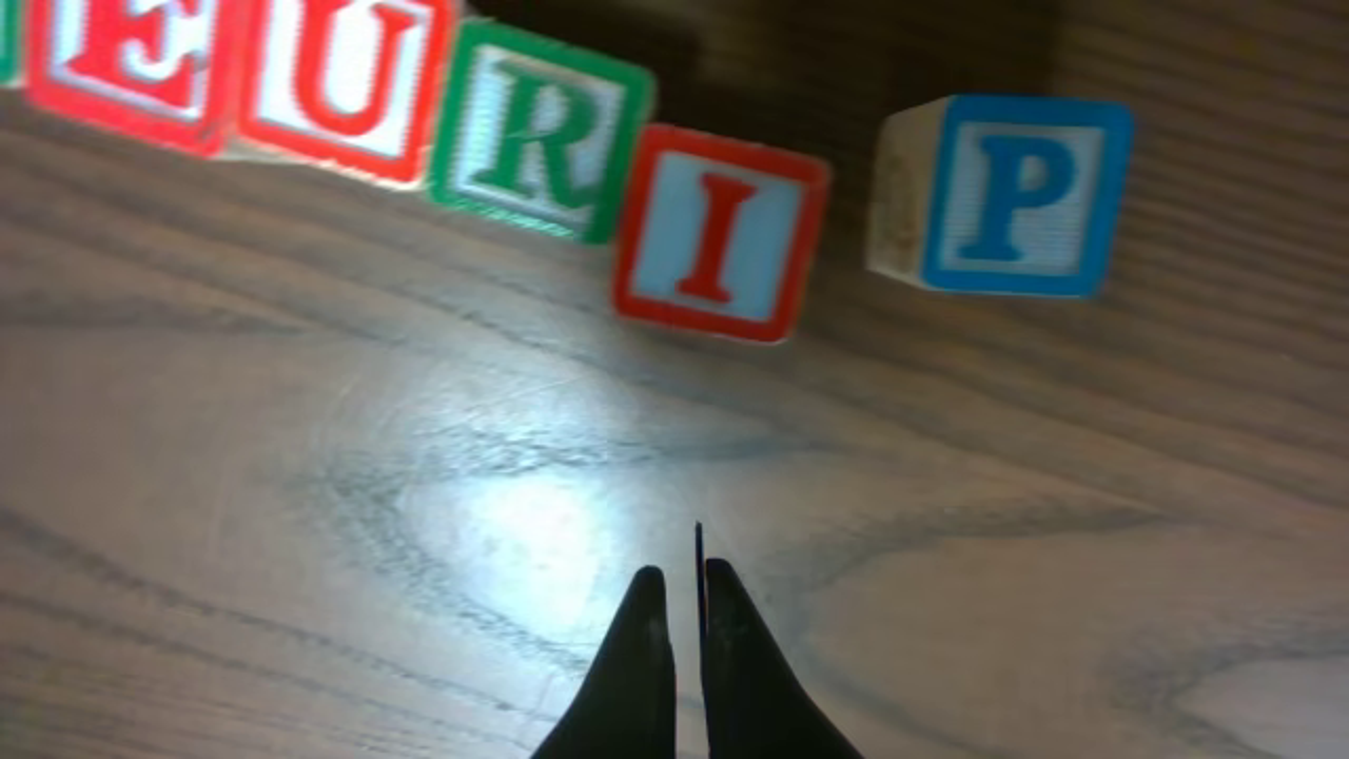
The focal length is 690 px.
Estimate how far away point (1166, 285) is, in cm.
14.0
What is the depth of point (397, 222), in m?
0.136
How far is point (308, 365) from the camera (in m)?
0.144
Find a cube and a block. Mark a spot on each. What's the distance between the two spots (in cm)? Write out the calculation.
Cube: at (544, 102), depth ≈ 10.2 cm
Block: at (1000, 167), depth ≈ 10.5 cm
Gap in the image plane ≈ 7.0 cm
Depth gap = 10.5 - 10.2 = 0.3 cm
Total distance = sqrt(gap in the image plane^2 + depth gap^2) = sqrt(7.0^2 + 0.3^2) = 7.0 cm
